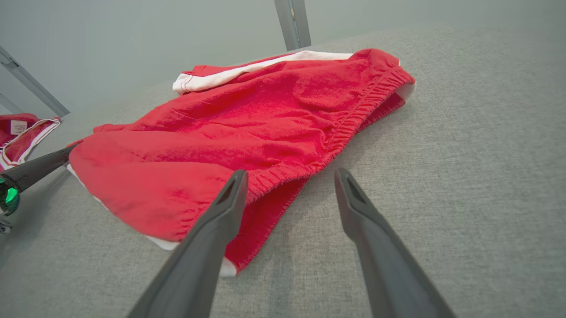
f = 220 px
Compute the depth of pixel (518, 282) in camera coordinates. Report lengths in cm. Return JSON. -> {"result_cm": 9.8}
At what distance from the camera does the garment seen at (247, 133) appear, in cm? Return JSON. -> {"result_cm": 19.6}
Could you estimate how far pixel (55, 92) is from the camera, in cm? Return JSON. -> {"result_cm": 82.2}
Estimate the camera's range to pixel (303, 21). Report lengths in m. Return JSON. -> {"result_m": 0.593}
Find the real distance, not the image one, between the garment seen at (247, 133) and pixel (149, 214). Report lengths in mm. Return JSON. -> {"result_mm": 99}
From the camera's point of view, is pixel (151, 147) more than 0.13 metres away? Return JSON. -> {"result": true}
